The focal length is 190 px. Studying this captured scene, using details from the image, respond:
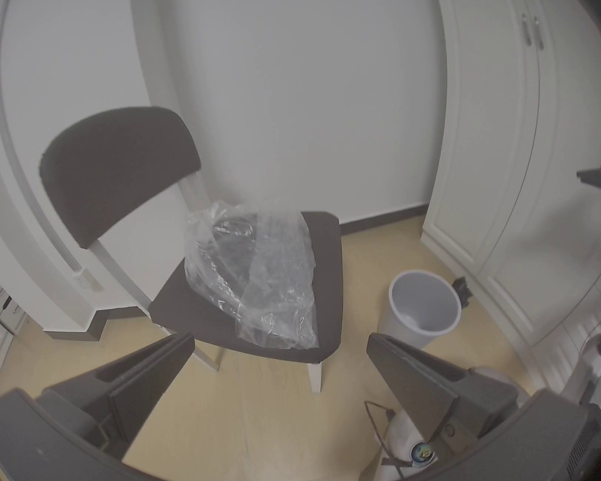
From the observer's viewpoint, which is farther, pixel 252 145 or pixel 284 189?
pixel 284 189

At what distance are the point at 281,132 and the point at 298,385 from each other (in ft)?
3.077

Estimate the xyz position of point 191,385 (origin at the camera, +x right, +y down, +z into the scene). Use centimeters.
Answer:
(-38.2, 53.2, 52.2)

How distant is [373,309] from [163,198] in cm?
85.5

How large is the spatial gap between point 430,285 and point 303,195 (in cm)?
65.2

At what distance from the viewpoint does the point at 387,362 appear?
0.077 metres

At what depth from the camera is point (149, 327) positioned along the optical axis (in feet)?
2.292

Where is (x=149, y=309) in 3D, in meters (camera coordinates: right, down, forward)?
(-0.303, 0.142, 0.303)

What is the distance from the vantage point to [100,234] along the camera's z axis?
217mm

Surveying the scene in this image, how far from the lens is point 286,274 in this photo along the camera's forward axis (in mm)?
307

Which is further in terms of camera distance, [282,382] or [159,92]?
[282,382]

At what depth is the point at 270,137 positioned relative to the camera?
71.6 cm

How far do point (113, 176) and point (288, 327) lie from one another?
38.2 cm

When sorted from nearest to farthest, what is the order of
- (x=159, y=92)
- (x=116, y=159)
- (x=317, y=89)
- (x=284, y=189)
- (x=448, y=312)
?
(x=116, y=159) → (x=159, y=92) → (x=448, y=312) → (x=317, y=89) → (x=284, y=189)

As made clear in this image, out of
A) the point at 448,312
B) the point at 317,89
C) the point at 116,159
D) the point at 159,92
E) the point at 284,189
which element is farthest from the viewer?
the point at 284,189

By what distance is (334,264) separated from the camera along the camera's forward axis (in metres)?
0.370

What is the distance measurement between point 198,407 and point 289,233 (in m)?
0.669

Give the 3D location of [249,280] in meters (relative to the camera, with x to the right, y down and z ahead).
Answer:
(-0.075, 0.060, 0.276)

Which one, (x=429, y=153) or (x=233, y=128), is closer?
(x=233, y=128)

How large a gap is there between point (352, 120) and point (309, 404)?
3.580ft

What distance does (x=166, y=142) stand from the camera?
35.1 cm

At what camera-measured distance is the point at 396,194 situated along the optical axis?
106.1cm

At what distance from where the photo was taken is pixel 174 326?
0.275m
